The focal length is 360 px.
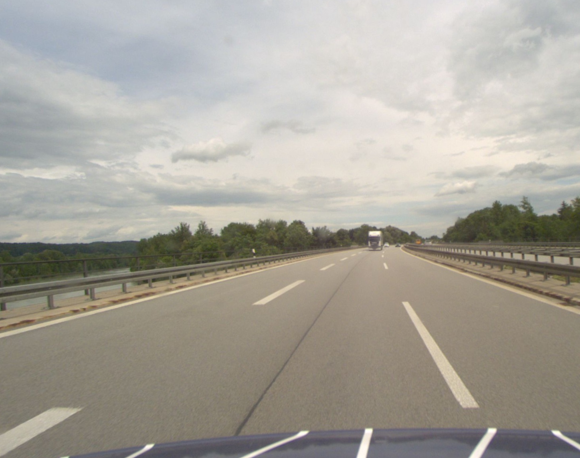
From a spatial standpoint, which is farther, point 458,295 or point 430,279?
point 430,279

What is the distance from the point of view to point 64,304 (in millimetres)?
11762

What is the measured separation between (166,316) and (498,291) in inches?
357

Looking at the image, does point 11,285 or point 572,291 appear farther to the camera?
point 11,285

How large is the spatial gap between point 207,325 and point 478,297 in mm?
6879

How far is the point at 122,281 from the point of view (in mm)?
12150

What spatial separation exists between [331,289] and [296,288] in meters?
1.40

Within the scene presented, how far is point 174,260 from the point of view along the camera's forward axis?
57.1 feet

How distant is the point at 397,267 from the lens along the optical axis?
67.7ft

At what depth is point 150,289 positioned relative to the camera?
14.0 m

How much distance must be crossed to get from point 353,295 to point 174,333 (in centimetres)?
547

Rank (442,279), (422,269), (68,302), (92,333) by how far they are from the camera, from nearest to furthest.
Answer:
(92,333) < (68,302) < (442,279) < (422,269)

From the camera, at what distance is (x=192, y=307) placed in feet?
34.3

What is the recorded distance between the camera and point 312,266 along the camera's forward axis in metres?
25.5

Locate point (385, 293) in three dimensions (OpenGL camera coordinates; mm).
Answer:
(3004, -2009, -10868)

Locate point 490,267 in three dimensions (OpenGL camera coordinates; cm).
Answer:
(929, -176, -1526)

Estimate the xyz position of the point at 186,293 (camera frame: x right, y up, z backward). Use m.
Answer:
(-3.34, -2.24, -13.46)

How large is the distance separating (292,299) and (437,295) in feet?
14.1

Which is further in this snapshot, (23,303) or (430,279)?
(430,279)

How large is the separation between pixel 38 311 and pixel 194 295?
3791 mm

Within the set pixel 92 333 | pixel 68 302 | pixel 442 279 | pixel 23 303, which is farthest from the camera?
pixel 442 279

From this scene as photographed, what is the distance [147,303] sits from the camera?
12.0m

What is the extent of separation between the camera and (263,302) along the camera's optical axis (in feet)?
35.3
